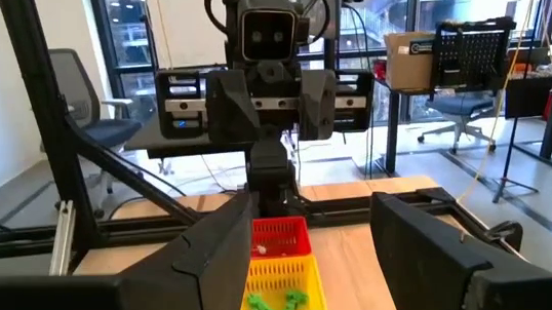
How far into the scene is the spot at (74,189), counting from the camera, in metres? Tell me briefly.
Around 0.60 m.
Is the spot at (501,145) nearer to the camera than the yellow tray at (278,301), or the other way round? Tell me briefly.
The yellow tray at (278,301) is closest.
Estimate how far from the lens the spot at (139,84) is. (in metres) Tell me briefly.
It's about 3.48 m away.
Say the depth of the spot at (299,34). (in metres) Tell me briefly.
It's roughly 0.29 m from the lens.
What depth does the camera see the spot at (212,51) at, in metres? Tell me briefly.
Depth: 3.01 m.
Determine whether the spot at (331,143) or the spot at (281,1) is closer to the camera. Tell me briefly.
The spot at (281,1) is closer.
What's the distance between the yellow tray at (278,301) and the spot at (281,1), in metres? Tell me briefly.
Just about 0.41 m.
